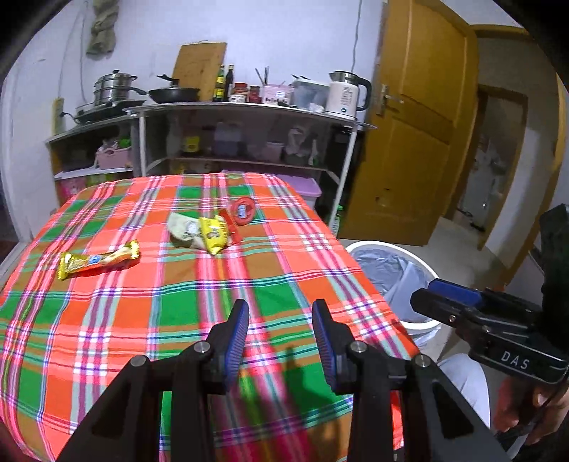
the point at (299, 67) camera depth (cm)	100.3
distance from the point at (359, 335) to the point at (246, 150) (cm)	121.5
the point at (222, 200) vs the point at (235, 363) farther	point at (222, 200)
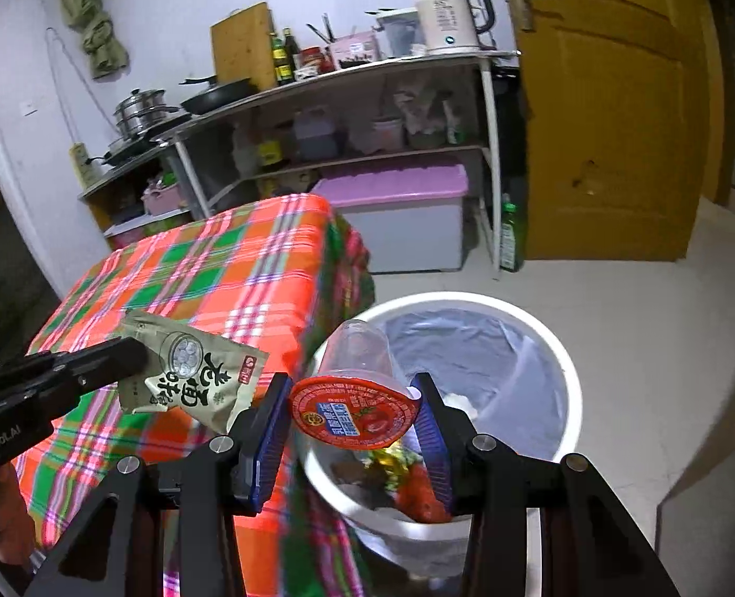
the point at (113, 84) camera depth (cm)	107.3
distance from the point at (179, 187) to the point at (409, 72) (cm)	90.5
the point at (179, 187) vs the point at (431, 303) farther	point at (179, 187)
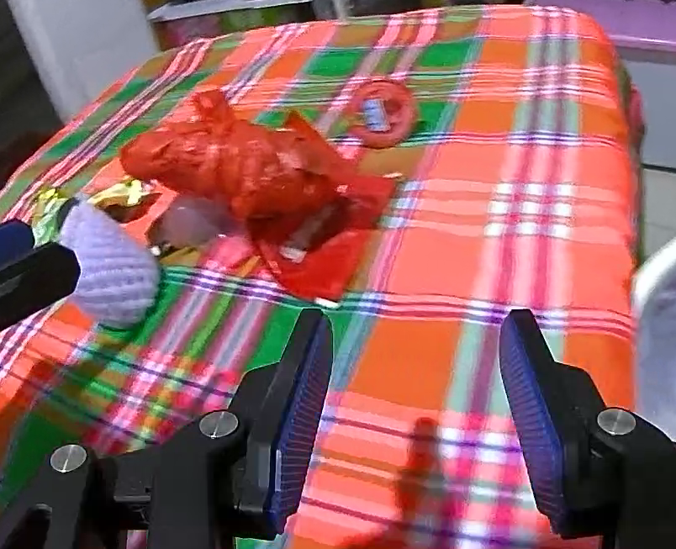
the point at (37, 183) camera depth (cm)	46.8
distance from the point at (183, 393) to the point at (37, 183) (cm)	36.3
the point at (231, 76) vs the point at (183, 393) farther	point at (231, 76)
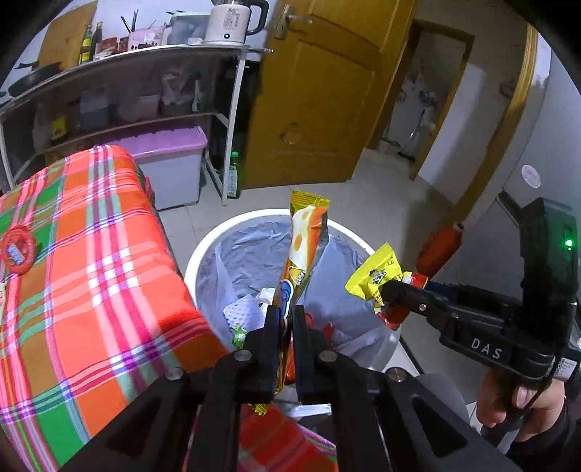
the point at (311, 177) camera depth (cm)	132.4
distance from the point at (116, 189) to the point at (304, 267) (cm)	24.0
the point at (259, 184) vs the point at (358, 189) farther	point at (358, 189)
